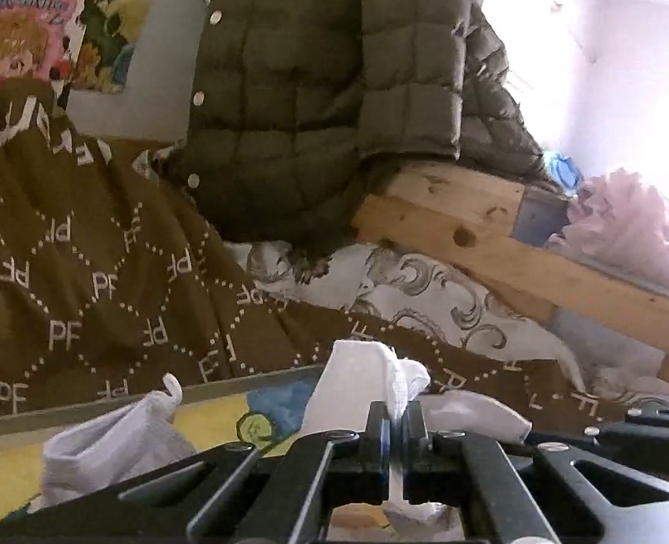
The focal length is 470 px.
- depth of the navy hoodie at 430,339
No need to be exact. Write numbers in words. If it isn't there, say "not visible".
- not visible
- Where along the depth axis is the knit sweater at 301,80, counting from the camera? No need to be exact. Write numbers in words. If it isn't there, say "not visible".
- not visible
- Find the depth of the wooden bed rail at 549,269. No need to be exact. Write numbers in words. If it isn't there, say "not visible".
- fifty-two centimetres
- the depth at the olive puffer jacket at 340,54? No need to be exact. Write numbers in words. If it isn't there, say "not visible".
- sixty-six centimetres
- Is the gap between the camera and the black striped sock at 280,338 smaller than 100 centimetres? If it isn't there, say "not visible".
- not visible
